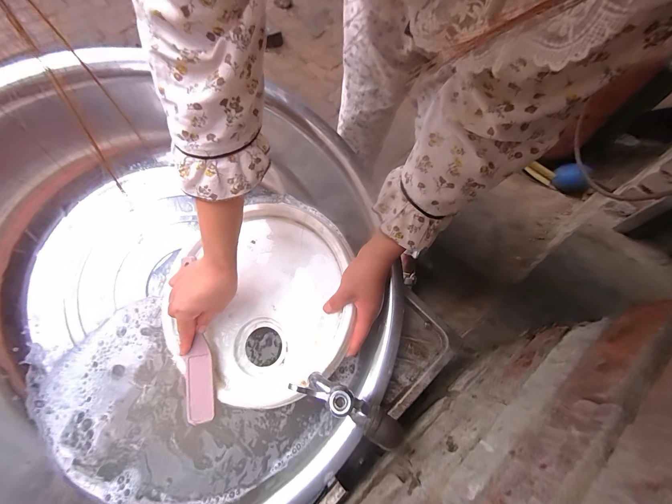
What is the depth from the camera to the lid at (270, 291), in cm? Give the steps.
Edges: (310, 207), (247, 408)
Actual size across the view ≈ 32.1 cm
Size in pixels = √((310 − 247)² + (408 − 207)²) = 211 px
Focal length ≈ 300 px
Depth = focal length × actual size / size in pixels = 300 × 32.1 / 211 = 45.6 cm
